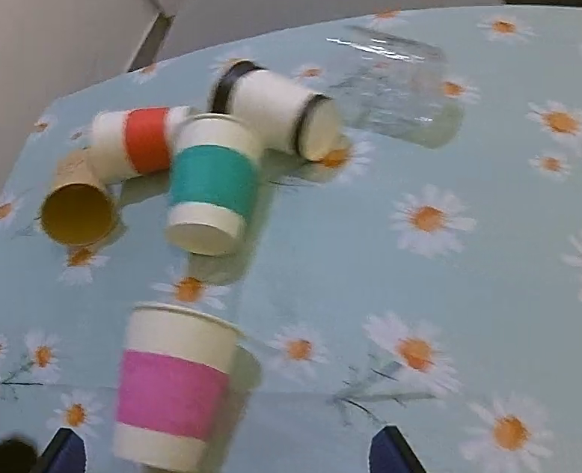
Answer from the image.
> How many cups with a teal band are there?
Just one
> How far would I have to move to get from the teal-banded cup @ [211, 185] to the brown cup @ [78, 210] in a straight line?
15.8 cm.
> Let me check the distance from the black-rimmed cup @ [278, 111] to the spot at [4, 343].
33.2 cm.
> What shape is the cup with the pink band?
It is a round cup that tapers slightly towards its base.
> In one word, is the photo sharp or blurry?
Blurry
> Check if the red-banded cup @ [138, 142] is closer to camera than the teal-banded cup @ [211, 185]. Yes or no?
No.
